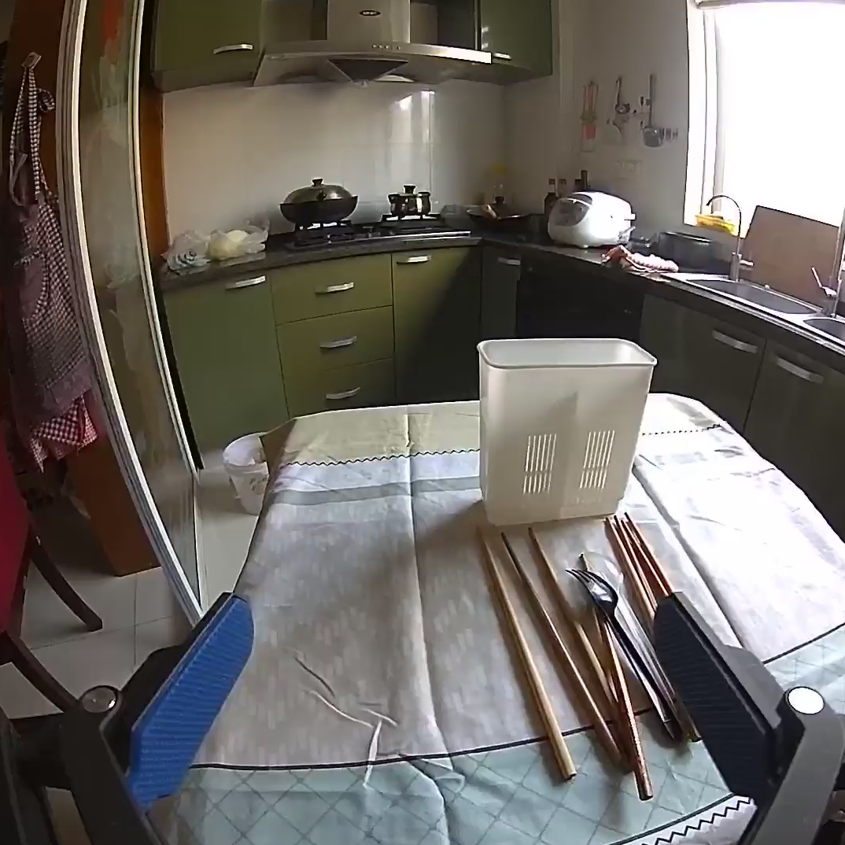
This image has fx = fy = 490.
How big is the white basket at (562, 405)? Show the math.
Real size ≈ 16.5 cm
Opposite edges: (567, 339), (569, 518)
Size in pixels = √((569 − 567)² + (518 − 339)²) = 179 px
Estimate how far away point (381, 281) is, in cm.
177.4
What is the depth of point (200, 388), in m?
1.660
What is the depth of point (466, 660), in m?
0.322
